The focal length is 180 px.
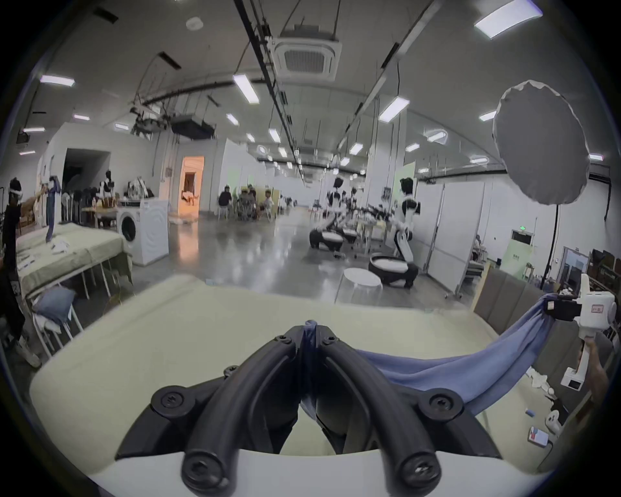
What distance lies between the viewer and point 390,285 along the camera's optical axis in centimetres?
247.5

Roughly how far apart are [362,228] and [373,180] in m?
2.083

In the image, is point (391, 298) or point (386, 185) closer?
point (391, 298)

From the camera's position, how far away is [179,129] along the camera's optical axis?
14.374ft

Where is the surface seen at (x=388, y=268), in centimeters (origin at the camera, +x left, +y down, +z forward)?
(-104.0, 25.1, 232.1)

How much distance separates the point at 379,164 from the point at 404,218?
4121 millimetres

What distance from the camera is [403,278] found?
7.663 ft

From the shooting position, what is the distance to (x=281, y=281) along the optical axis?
229.6cm

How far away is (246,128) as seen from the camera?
20.395ft

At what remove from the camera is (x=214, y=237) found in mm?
3810

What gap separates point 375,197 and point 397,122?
2923 mm

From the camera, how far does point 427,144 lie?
18.915 ft

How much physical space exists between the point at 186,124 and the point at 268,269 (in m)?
5.853

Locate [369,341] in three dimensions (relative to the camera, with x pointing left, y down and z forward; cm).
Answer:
(-23.7, 37.0, 65.4)

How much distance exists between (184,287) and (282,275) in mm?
1713

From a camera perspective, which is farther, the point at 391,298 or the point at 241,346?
the point at 391,298

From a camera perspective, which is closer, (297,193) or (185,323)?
(185,323)

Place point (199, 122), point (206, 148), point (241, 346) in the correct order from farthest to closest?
1. point (206, 148)
2. point (199, 122)
3. point (241, 346)

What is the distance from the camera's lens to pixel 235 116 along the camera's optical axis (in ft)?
18.284

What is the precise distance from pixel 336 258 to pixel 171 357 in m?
3.388

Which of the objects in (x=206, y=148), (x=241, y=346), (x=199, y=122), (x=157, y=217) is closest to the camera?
(x=241, y=346)

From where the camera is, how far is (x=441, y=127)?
16.156ft

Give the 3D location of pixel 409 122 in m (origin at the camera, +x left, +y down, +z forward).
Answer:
(-3.665, -4.696, 5.081)
